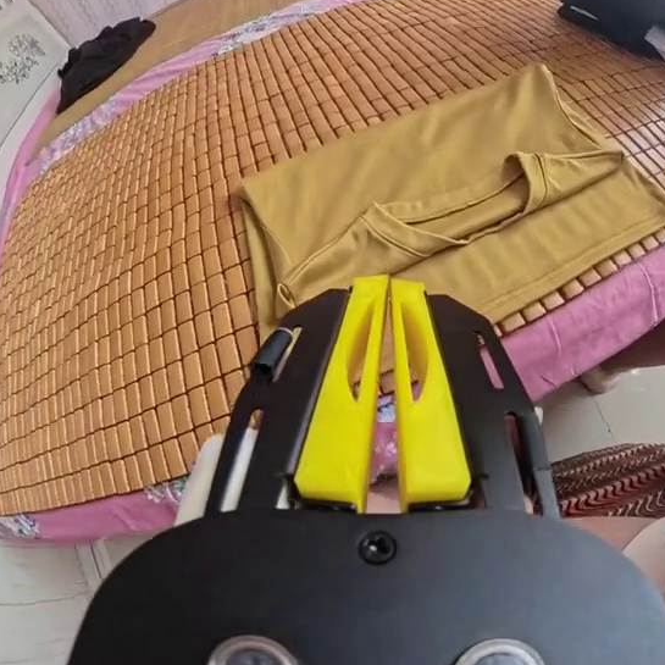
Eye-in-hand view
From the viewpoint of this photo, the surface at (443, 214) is fourteen inches away.
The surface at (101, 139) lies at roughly twenty-nine inches from the camera.
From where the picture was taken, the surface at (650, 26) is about eleven inches away.
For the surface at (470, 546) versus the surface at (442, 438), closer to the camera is the surface at (470, 546).
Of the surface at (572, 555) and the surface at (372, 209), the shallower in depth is the surface at (572, 555).
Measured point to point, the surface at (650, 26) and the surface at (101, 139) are fifty-two inches apart.
